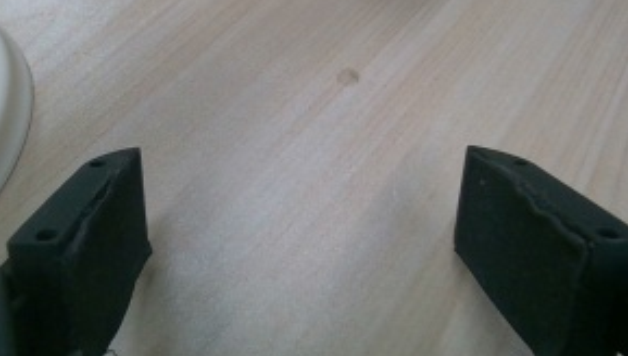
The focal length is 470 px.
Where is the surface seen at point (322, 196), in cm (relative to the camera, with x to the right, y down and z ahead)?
(0.2, 0.4, 12.0)

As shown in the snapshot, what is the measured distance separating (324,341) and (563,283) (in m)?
0.050

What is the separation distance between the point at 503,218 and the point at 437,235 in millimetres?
33

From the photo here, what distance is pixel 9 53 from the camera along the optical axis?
12.2 centimetres

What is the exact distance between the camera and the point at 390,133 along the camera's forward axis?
0.131 meters

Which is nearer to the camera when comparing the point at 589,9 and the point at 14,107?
the point at 14,107

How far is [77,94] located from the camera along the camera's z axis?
0.418 feet

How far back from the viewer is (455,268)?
114mm

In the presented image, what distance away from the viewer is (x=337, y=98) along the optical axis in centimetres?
13.6

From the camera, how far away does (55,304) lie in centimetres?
6.1

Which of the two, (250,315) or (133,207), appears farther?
(250,315)

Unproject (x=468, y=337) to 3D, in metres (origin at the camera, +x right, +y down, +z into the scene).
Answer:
(0.032, 0.034, 0.107)

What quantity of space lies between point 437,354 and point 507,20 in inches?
4.28

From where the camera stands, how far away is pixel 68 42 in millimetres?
136

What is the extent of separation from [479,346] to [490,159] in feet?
0.139

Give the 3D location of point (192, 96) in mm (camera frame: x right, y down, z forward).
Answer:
(-35, -23, 131)

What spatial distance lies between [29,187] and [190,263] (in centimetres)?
4.7

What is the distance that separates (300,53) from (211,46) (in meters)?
0.028

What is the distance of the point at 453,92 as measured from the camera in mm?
140

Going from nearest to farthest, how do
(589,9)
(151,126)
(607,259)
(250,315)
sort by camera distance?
(607,259) < (250,315) < (151,126) < (589,9)

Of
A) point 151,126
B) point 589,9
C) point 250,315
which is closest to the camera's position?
point 250,315

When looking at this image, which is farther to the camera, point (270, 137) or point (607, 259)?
point (270, 137)

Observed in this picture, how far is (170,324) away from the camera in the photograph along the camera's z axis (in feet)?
0.334
